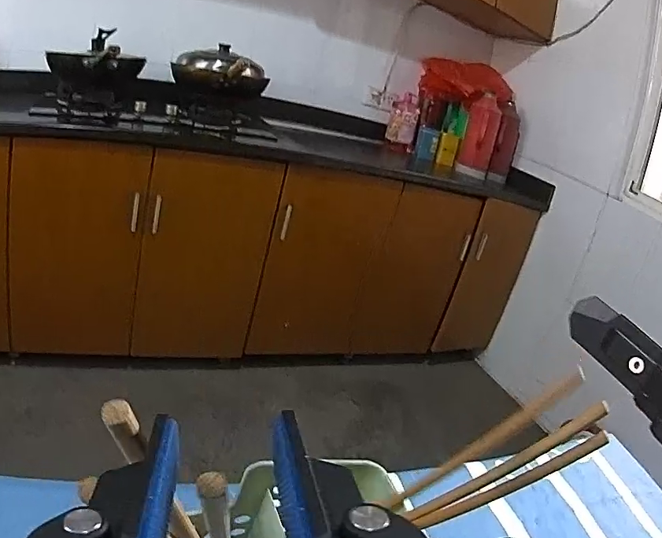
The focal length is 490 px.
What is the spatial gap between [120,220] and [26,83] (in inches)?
28.40

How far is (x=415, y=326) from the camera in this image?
73.72 inches

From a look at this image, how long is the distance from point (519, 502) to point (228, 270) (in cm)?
110.5

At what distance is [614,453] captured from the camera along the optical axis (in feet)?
2.123

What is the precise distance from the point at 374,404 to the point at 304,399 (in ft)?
0.863

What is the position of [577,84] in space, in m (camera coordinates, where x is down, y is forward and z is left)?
(-0.766, 1.748, -1.065)

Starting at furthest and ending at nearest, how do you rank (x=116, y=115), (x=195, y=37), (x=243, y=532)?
(x=195, y=37) > (x=116, y=115) > (x=243, y=532)

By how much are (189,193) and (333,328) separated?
0.716 m

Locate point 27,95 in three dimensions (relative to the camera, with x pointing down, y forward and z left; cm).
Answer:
(-59.2, 127.9, 94.3)

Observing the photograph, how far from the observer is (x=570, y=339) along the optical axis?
177.2 cm

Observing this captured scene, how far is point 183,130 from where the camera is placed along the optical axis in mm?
1232

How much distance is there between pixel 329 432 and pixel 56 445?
0.816 metres

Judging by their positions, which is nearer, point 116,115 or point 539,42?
point 116,115

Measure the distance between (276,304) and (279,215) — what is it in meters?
0.308

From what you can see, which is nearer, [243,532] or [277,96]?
[243,532]

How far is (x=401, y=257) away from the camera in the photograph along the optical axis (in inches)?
66.39

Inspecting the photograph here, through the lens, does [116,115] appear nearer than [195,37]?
Yes

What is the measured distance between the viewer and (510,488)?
8.22 inches

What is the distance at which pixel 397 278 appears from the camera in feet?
5.645

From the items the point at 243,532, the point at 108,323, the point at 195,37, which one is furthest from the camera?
the point at 195,37

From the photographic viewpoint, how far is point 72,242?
46.10 inches

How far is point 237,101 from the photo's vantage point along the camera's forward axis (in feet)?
4.778

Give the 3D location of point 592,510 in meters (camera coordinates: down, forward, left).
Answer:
(0.293, 0.506, -0.356)
